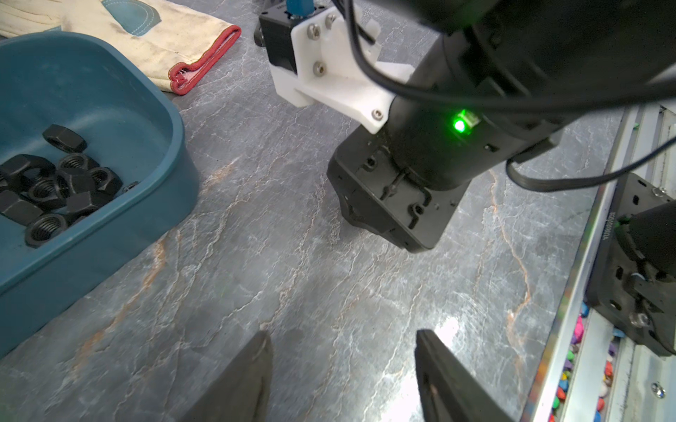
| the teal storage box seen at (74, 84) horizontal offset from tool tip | Left 8 in. |
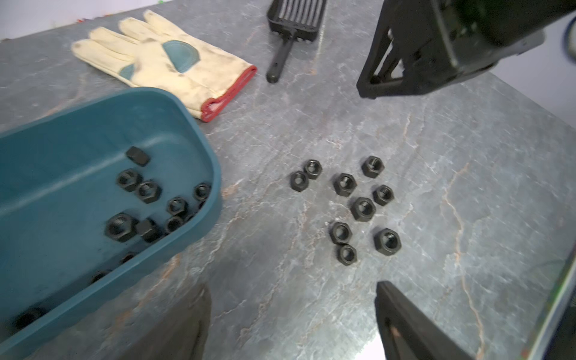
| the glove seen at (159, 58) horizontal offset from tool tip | Left 8 in. |
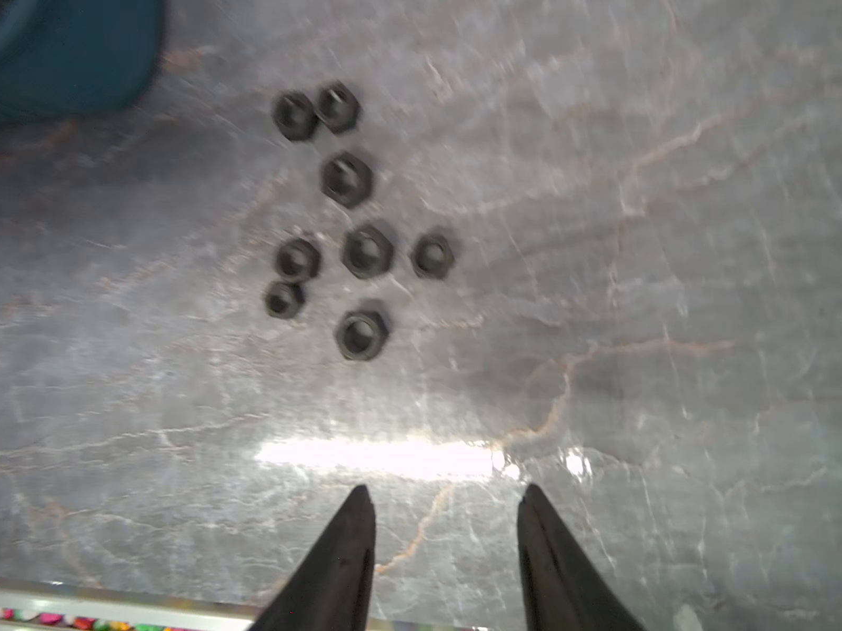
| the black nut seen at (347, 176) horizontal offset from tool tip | Left 2 in. |
